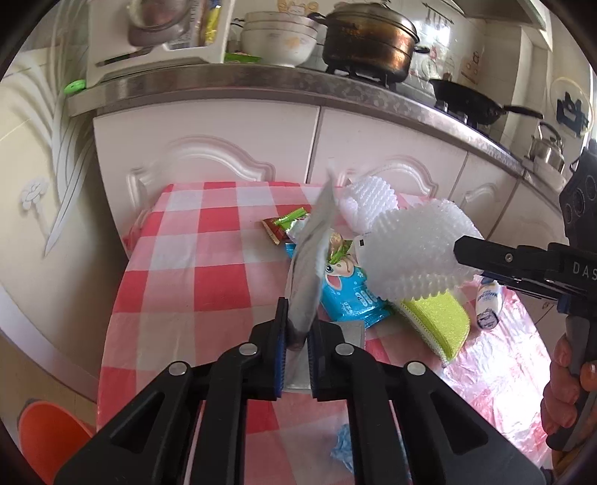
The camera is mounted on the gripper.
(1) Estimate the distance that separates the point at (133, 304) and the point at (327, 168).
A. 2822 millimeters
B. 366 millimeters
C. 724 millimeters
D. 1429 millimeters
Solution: B
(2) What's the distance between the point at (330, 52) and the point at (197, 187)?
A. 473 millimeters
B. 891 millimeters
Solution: A
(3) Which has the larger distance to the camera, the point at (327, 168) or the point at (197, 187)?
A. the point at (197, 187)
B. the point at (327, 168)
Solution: B
